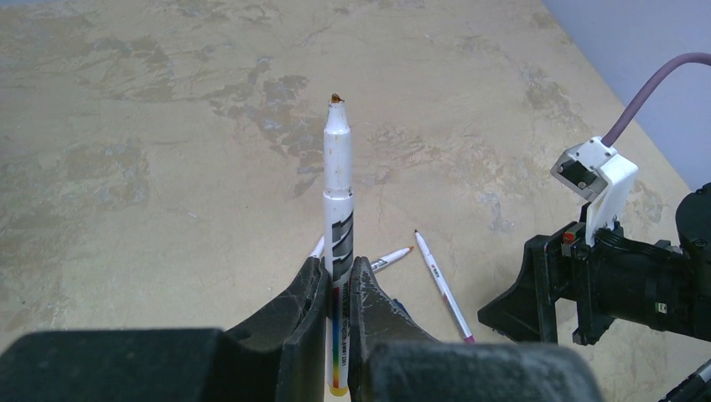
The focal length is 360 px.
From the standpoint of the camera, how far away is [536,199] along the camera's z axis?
474mm

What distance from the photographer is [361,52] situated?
512 millimetres

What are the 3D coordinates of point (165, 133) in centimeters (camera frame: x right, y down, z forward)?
(-21.5, -7.9, 39.5)

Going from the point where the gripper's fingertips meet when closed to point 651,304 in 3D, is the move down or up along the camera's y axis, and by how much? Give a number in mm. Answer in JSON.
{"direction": "down", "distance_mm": 44}

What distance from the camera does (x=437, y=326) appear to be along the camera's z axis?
376 mm

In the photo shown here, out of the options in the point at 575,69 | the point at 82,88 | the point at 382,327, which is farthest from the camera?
the point at 575,69

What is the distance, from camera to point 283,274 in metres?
0.362

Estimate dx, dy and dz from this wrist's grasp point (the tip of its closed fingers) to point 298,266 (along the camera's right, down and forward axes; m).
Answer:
(-0.056, 0.039, 0.220)

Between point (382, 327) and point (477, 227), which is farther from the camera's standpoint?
point (477, 227)

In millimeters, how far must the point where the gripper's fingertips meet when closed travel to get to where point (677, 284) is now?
236

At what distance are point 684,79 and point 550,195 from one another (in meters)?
0.302

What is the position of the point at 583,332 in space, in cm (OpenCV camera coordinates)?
(17.6, 10.1, 28.2)

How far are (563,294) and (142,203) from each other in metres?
0.393

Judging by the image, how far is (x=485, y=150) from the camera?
19.30 inches

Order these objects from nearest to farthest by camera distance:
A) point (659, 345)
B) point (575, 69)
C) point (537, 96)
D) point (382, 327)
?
point (382, 327), point (659, 345), point (537, 96), point (575, 69)

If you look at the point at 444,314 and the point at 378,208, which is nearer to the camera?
the point at 444,314

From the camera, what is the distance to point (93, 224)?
341mm

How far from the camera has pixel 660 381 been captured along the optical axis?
40.8 cm

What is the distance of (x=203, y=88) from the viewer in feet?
1.410

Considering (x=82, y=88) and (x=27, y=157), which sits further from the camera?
(x=82, y=88)

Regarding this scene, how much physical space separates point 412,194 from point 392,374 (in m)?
0.408

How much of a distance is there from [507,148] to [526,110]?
0.285ft

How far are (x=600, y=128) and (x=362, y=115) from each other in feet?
1.270

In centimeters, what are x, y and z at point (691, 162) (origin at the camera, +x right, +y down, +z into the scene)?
(52.4, -6.6, 56.6)

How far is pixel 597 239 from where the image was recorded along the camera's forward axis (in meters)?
0.277

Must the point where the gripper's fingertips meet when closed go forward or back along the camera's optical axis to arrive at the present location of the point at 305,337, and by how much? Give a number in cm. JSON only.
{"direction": "back", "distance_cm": 7.9}

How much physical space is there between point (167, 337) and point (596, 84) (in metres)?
0.742
